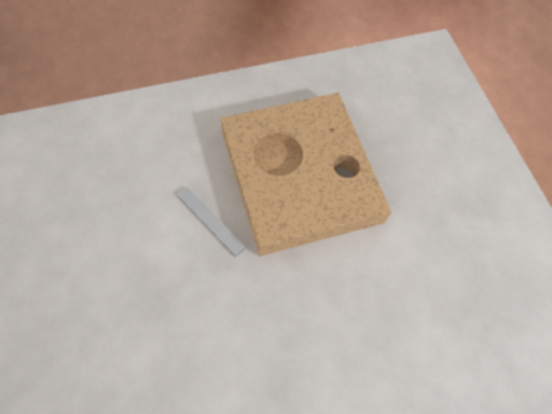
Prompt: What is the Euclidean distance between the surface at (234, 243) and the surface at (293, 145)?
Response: 12.7 cm.

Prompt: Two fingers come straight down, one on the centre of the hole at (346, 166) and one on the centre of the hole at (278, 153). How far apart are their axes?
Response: 7.2 cm.

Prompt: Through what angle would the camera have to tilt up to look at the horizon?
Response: 64°.

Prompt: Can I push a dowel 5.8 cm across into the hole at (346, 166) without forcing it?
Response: No.

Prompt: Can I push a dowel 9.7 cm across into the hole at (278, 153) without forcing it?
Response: No.

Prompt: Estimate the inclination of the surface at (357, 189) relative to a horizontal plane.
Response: 0°.

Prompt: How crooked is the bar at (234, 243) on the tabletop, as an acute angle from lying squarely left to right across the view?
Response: 47°.

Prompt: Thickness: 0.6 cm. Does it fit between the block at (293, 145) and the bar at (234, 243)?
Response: Yes.

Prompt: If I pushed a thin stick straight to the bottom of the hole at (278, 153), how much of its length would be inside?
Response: 1.4 cm.

